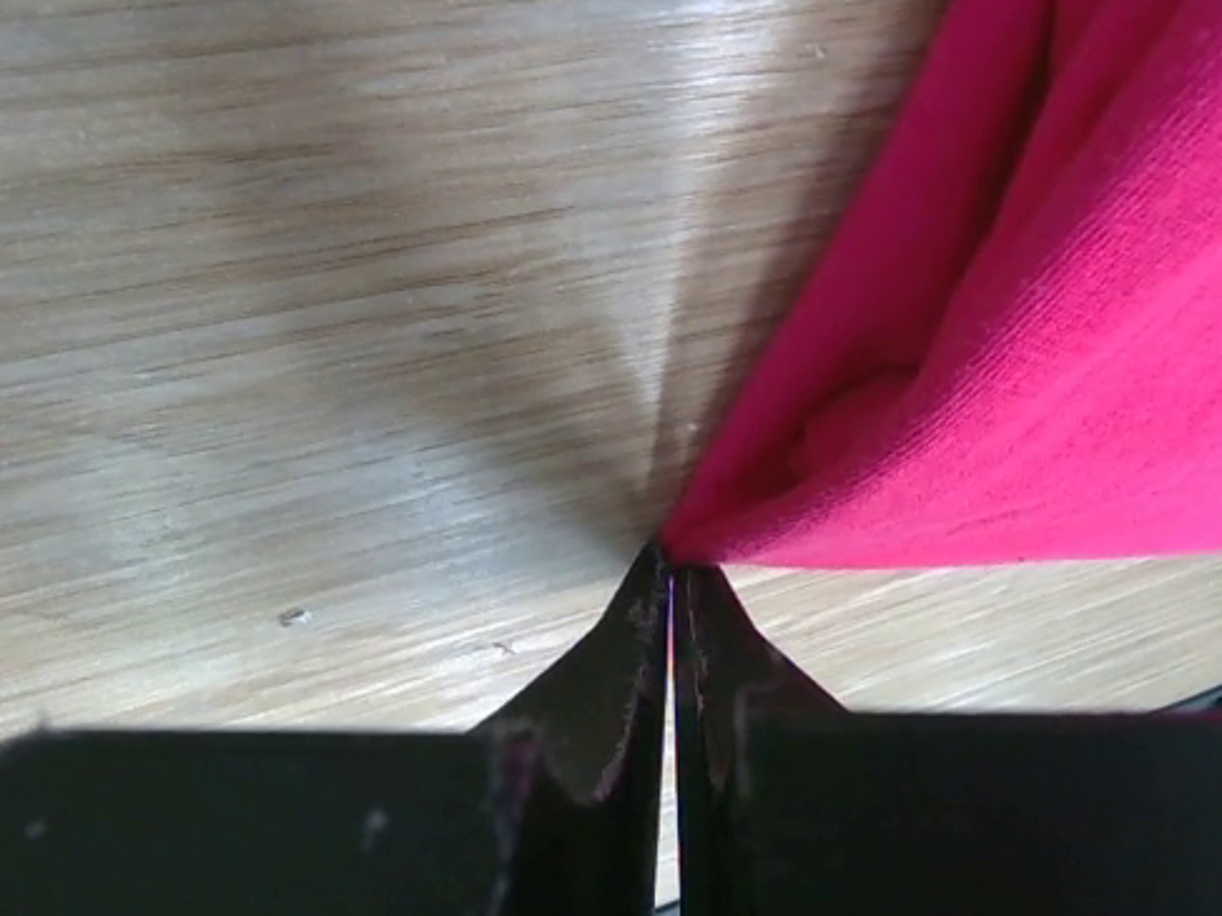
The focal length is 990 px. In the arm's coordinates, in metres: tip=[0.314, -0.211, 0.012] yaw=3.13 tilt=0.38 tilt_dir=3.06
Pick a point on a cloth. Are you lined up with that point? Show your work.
Cloth: pixel (1155, 282)
Going straight down, the gripper lands at: (670, 555)
Error right in the picture ≈ 0.037 m
Error up in the picture ≈ 0.068 m
Picture right, in the arm's axes = (cos(yaw), sin(yaw)) = (cos(3.13), sin(3.13)) = (-1.000, 0.012)
Picture up, in the arm's axes = (-sin(yaw), cos(yaw)) = (-0.012, -1.000)
Move = error right × picture right + error up × picture up = 0.037 × (-1.000, 0.012) + 0.068 × (-0.012, -1.000) = (-0.038, -0.068) m
Goal = tip + move = (0.314, -0.211) + (-0.038, -0.068) = (0.276, -0.279) m
Length of the move = √((-0.038)² + (-0.068)²) = 0.078 m
Lined up (within 0.02 m)? 0.078 ≥ 0.02, so no
